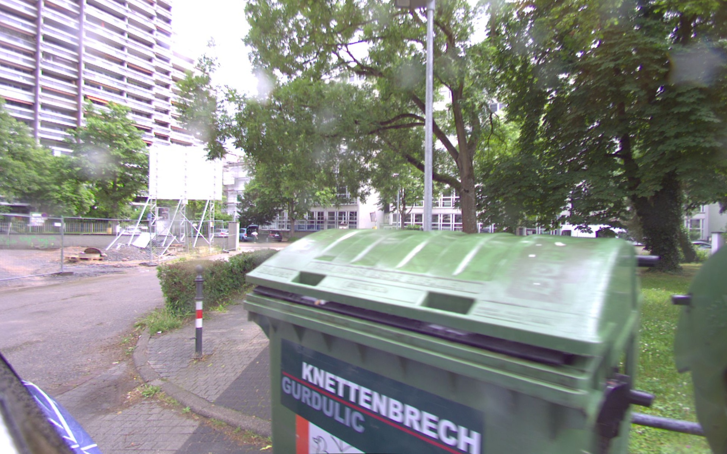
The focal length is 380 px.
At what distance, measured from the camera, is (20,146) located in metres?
34.0

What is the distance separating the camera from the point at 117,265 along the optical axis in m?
17.8

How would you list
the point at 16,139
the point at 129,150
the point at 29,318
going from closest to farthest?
the point at 29,318
the point at 129,150
the point at 16,139

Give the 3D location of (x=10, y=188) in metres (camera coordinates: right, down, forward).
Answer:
(-28.05, -2.96, 30.49)

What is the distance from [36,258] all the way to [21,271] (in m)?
7.85

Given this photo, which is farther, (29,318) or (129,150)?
(129,150)

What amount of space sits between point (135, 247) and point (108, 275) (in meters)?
9.29

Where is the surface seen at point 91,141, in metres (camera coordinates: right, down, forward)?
(-21.28, -6.54, 30.21)

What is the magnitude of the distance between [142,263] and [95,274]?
4.00 meters

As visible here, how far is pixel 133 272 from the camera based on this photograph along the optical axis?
611 inches

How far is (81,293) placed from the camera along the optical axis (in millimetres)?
9849

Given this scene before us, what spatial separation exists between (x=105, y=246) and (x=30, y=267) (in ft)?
30.8

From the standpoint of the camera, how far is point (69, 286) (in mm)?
11171

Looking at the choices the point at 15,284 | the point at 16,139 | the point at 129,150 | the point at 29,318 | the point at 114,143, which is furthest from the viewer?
the point at 16,139

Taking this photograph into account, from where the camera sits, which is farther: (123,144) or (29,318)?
(123,144)

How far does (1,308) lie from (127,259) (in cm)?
1155

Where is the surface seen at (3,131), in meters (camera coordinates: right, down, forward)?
(-29.88, -7.74, 31.83)

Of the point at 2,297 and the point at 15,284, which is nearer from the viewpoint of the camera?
the point at 2,297

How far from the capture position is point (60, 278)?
13103 mm

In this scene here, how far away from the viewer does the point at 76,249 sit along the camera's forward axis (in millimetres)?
26156

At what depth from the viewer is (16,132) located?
1338 inches

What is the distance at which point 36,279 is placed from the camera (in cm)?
1316

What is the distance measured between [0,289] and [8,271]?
566 cm
